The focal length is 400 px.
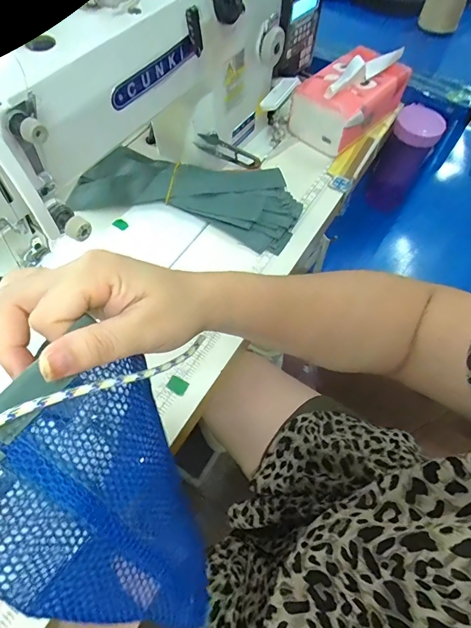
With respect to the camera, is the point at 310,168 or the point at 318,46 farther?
the point at 318,46

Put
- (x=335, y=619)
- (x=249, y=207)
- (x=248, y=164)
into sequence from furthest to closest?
(x=248, y=164), (x=249, y=207), (x=335, y=619)

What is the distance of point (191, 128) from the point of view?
48.7 centimetres

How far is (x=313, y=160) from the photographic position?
0.584m

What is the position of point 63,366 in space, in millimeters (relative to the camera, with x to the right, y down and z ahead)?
(-76, 23, 176)

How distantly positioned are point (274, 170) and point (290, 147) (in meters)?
0.060

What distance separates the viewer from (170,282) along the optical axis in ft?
0.716

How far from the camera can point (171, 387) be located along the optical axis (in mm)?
388

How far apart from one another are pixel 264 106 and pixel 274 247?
202mm

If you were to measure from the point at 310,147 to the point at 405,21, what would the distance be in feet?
1.694

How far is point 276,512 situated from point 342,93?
0.567 m

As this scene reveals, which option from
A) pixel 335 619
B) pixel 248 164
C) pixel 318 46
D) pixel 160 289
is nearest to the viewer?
pixel 160 289

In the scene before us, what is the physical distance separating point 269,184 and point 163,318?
1.254 feet

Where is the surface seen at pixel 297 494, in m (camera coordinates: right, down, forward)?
(0.074, 0.216, 0.475)

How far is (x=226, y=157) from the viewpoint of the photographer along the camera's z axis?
0.537m

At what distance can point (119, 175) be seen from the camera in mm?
519

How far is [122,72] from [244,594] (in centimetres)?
52.7

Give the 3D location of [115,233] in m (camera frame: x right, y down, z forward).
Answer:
(-0.150, -0.100, 0.498)

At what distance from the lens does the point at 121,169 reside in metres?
0.522

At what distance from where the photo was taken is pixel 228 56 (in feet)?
1.481

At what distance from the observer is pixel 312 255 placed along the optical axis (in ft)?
2.134

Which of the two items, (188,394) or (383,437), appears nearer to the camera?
(188,394)

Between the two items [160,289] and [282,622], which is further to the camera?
[282,622]
